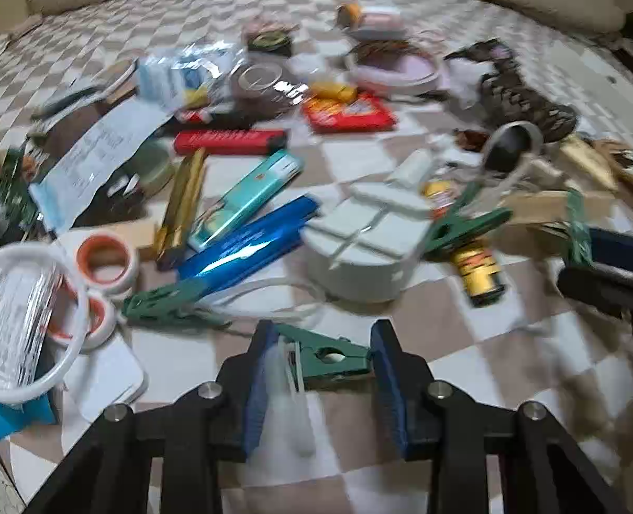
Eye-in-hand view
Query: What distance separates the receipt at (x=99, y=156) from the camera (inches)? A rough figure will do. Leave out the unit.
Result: 6
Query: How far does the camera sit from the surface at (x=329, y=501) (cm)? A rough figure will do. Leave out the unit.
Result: 10
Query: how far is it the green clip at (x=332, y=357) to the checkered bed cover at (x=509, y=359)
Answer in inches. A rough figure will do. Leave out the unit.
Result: 3
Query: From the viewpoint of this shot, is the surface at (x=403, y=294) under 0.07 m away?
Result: No.
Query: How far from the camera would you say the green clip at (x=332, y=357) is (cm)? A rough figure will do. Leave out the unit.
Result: 13
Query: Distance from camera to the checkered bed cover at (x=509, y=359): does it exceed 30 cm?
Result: No.
